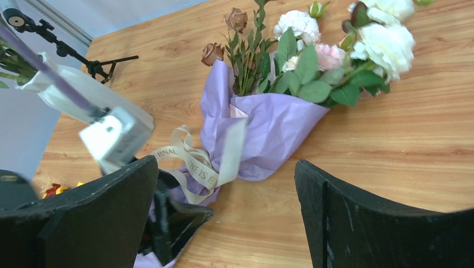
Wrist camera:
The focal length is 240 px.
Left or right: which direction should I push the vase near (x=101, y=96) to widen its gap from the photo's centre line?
left
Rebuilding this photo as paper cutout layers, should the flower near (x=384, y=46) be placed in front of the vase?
yes
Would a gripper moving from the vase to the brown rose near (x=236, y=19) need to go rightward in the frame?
yes
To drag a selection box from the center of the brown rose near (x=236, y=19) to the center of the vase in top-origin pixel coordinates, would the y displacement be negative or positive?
positive
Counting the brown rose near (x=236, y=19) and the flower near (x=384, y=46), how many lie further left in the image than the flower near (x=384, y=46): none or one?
one
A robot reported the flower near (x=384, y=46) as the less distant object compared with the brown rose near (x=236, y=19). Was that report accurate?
yes
